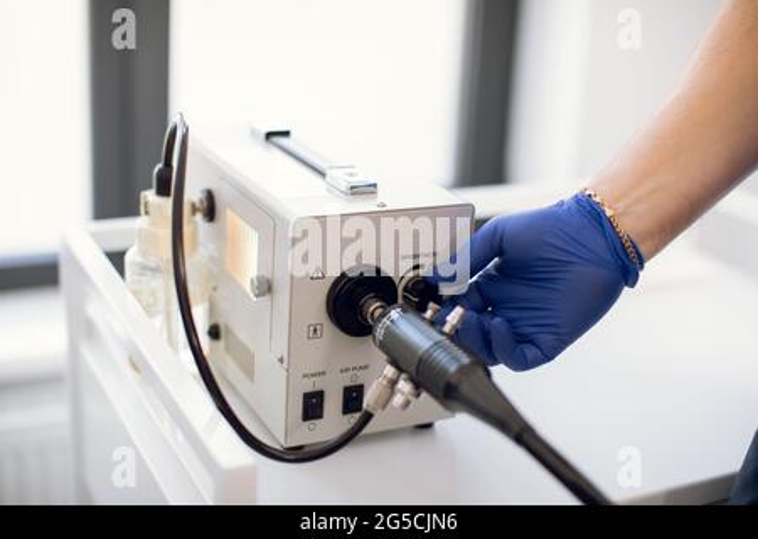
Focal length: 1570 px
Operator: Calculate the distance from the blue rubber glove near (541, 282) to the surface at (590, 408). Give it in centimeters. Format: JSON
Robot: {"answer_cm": 25}
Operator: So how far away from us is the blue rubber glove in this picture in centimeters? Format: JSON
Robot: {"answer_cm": 122}
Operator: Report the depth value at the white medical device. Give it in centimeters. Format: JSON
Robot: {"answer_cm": 118}
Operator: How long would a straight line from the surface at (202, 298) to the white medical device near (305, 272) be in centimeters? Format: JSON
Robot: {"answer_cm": 23}
